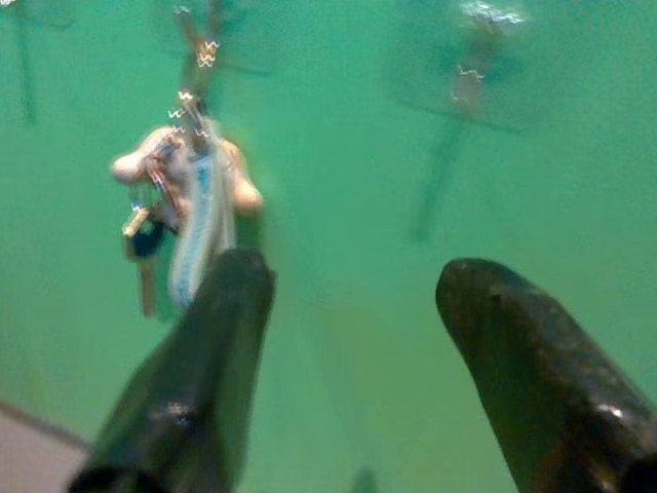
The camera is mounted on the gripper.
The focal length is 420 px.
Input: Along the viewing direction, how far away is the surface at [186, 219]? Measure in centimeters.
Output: Roughly 16.4 cm.
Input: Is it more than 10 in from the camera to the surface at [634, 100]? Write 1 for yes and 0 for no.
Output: 0
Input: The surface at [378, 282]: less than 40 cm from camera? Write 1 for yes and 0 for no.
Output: 1
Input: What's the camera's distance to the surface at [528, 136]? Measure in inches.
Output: Roughly 5.7 in.
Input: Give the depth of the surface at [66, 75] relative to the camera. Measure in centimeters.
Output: Roughly 18.7 cm.
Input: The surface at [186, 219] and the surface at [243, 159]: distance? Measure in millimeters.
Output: Roughly 35 mm.
